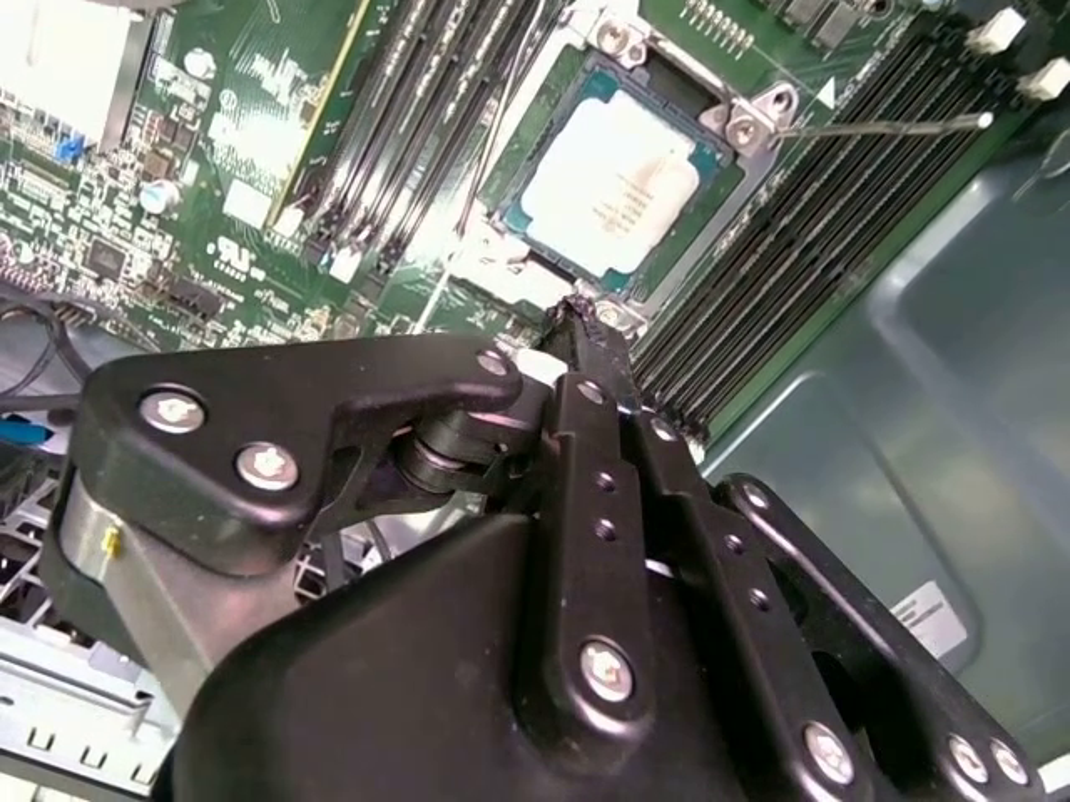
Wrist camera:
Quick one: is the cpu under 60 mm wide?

yep

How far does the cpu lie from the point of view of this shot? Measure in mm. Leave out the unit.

199

